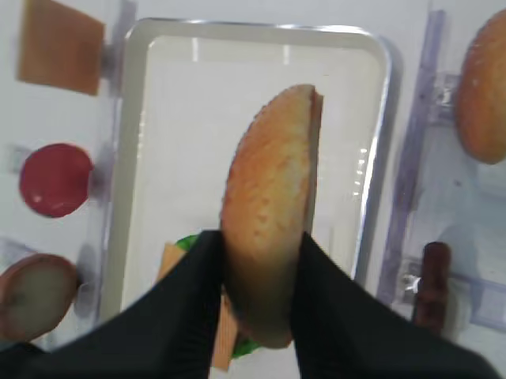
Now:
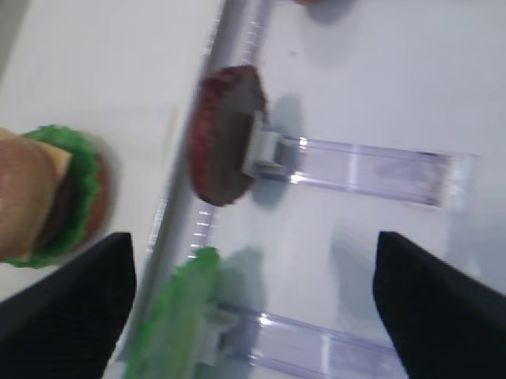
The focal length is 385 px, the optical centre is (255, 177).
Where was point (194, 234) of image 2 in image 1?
hidden
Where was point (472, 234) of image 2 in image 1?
out of view
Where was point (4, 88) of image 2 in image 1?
[146, 174]
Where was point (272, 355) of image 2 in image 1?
out of view
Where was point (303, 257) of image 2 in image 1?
out of view
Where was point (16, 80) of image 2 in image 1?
[158, 168]
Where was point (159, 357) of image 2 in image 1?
out of view
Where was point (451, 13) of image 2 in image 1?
out of view
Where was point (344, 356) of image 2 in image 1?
out of view
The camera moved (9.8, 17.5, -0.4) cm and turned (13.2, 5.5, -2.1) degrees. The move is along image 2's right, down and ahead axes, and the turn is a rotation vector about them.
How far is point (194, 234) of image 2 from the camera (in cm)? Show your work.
In image 1: hidden, so can't triangulate
Depth by eye ≈ 29.7 cm
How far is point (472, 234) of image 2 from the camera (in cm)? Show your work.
In image 1: out of view, so can't triangulate
Depth by eye ≈ 23.5 cm
